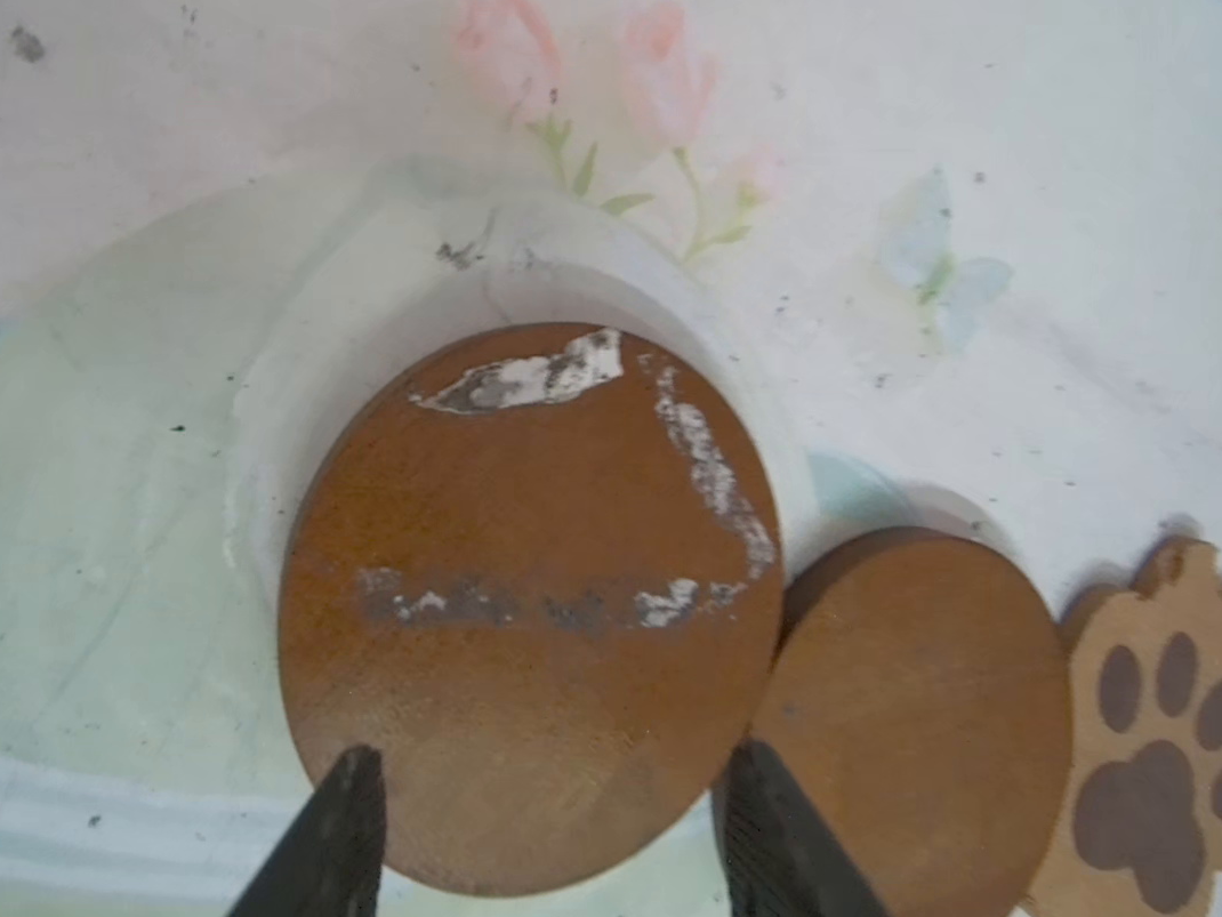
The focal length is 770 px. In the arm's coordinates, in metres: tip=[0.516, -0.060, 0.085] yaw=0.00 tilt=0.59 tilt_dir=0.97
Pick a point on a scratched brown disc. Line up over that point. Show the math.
Scratched brown disc: at (530, 573)
Where the gripper would land: (441, 642)
Gap right in the picture: about 0.018 m
Gap up in the picture: about 0.011 m
Picture right, in the arm's axes = (cos(yaw), sin(yaw)) = (cos(0.00), sin(0.00)) = (1.000, 0.000)
Picture up, in the arm's axes = (-sin(yaw), cos(yaw)) = (0.000, 1.000)
Move = gap right * picture right + gap up * picture up = 0.018 * (1.000, 0.000) + 0.011 * (0.000, 1.000) = (0.018, 0.011) m
New position = tip + move = (0.516, -0.060) + (0.018, 0.011) = (0.534, -0.049) m
Length of the move = sqrt(0.018^2 + 0.011^2) = 0.021 m
Lined up to begin with (within 0.02 m)? 0.021 >= 0.02, so no
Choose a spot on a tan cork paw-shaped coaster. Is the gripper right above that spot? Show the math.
Tan cork paw-shaped coaster: at (1176, 773)
Where the gripper would land: (441, 642)
Gap right in the picture: about 0.235 m
Gap up in the picture: about -0.069 m
Picture right, in the arm's axes = (cos(yaw), sin(yaw)) = (cos(0.00), sin(0.00)) = (1.000, 0.000)
Picture up, in the arm's axes = (-sin(yaw), cos(yaw)) = (0.000, 1.000)
Move = gap right * picture right + gap up * picture up = 0.235 * (1.000, 0.000) + (-0.069) * (0.000, 1.000) = (0.235, -0.069) m
New position = tip + move = (0.516, -0.060) + (0.235, -0.069) = (0.751, -0.129) m
Length of the move = sqrt(0.235^2 + (-0.069)^2) = 0.245 m
Lined up (within 0.02 m)? 0.245 >= 0.02, so no
